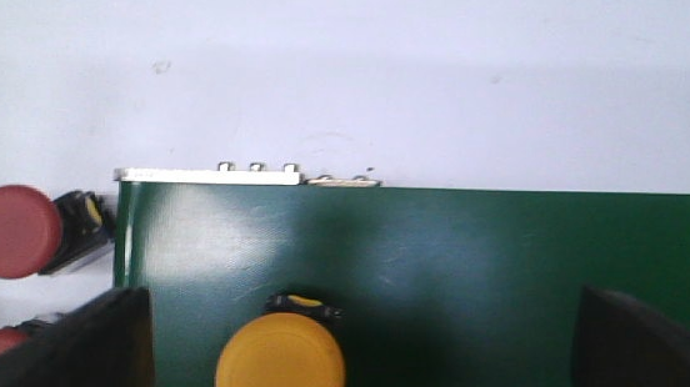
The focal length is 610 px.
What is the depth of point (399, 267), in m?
0.26
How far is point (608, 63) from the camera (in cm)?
32.9
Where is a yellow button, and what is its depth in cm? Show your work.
Pixel: (281, 366)
Endpoints: (215, 379), (344, 379)
Size in the image = 344 - 215 = 129 px
True size ≈ 4.0 cm
Distance from the camera = focal length · true size / size in the image = 610 · 4.0 / 129 = 18.9 cm
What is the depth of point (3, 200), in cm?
24.8
